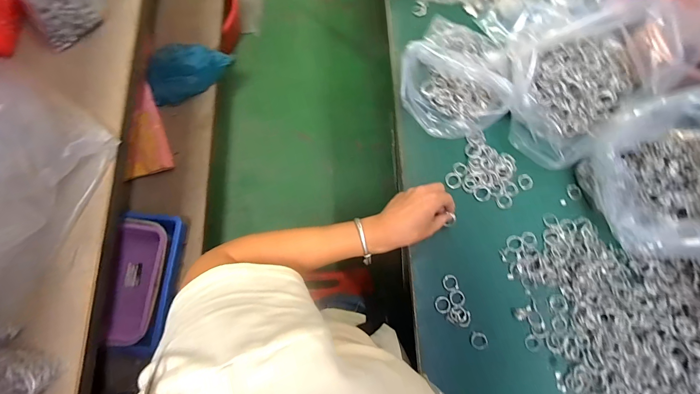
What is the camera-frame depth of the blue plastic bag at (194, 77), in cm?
103.5
